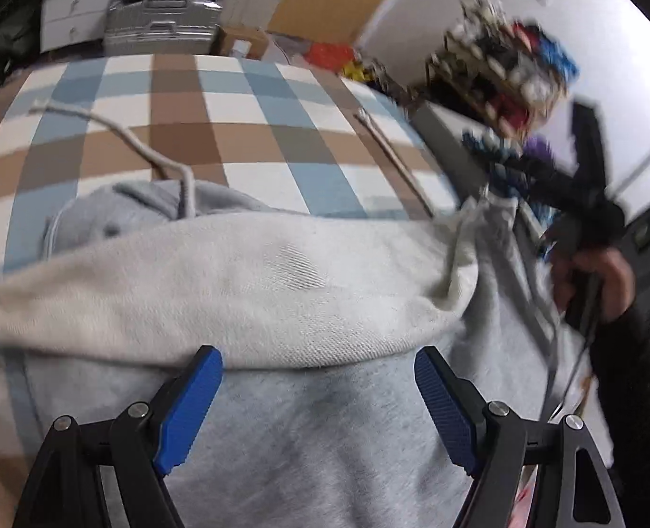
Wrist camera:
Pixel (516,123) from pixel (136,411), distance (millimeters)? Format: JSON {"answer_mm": 1475}
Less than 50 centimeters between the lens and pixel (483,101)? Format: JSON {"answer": false}
